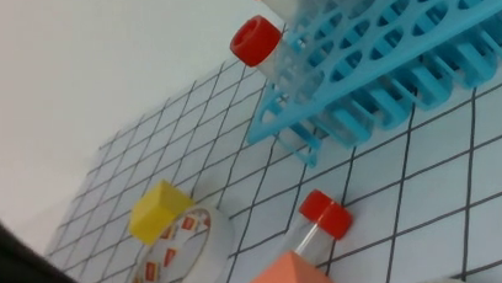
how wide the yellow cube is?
4.7 cm
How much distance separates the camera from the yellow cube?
55.5 cm
